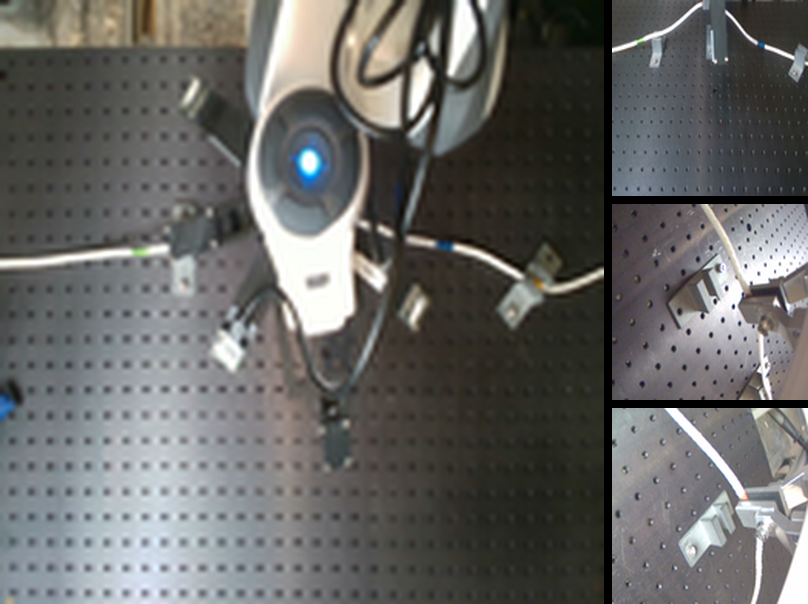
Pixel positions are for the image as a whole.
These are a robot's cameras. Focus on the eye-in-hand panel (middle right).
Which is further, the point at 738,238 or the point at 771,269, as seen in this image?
the point at 771,269

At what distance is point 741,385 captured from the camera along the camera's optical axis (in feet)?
0.848

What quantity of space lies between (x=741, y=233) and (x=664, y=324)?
0.516ft

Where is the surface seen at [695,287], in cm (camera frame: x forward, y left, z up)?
(17.3, 1.7, 1.3)

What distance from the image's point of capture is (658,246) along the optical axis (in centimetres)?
17.0

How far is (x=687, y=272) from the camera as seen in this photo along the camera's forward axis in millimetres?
193

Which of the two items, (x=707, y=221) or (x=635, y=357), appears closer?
(x=635, y=357)

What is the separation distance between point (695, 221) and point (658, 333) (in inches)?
4.47

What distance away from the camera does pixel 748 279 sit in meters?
0.258

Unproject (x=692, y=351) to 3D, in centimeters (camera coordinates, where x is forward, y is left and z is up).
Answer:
(20.1, 2.4, -4.6)

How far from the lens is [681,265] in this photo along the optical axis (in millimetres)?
188

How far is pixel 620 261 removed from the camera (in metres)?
0.146

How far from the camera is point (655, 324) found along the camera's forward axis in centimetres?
17.2

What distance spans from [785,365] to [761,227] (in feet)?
0.808

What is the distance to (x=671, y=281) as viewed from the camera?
18.1cm

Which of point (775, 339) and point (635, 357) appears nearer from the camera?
point (635, 357)

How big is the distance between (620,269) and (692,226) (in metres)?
0.096
